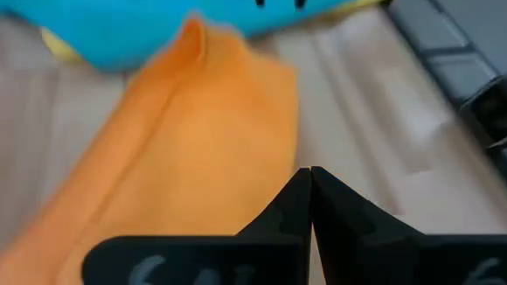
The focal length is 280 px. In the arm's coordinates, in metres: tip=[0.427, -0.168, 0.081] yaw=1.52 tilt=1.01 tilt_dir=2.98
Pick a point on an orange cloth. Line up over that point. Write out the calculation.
Orange cloth: at (181, 172)
Spot straight below the gripper: (276, 242)
Gap right in the image ≈ -0.063 m
Gap up in the image ≈ 0.034 m
Image right, in the arm's axes = (cos(yaw), sin(yaw)) = (cos(1.52), sin(1.52)) = (0.051, 0.999)
Image up, in the arm's axes = (-sin(yaw), cos(yaw)) = (-0.999, 0.051)
Move = gap right × image right + gap up × image up = -0.063 × (0.051, 0.999) + 0.034 × (-0.999, 0.051) = (-0.037, -0.061) m
Goal = tip + move = (0.427, -0.168) + (-0.037, -0.061) = (0.390, -0.229) m
Length of the move = √((-0.037)² + (-0.061)²) = 0.071 m
Lined up already (within 0.02 m)? 0.071 ≥ 0.02, so no
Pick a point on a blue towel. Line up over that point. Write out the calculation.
Blue towel: at (115, 13)
Spot straight below the gripper: (276, 242)
Gap right in the image ≈ -0.141 m
Gap up in the image ≈ 0.164 m
Image right, in the arm's axes = (cos(yaw), sin(yaw)) = (cos(1.52), sin(1.52)) = (0.051, 0.999)
Image up, in the arm's axes = (-sin(yaw), cos(yaw)) = (-0.999, 0.051)
Move = gap right × image right + gap up × image up = -0.141 × (0.051, 0.999) + 0.164 × (-0.999, 0.051) = (-0.171, -0.132) m
Goal = tip + move = (0.427, -0.168) + (-0.171, -0.132) = (0.256, -0.300) m
Length of the move = √((-0.171)² + (-0.132)²) = 0.216 m
Lined up already (within 0.02 m)? 0.216 ≥ 0.02, so no
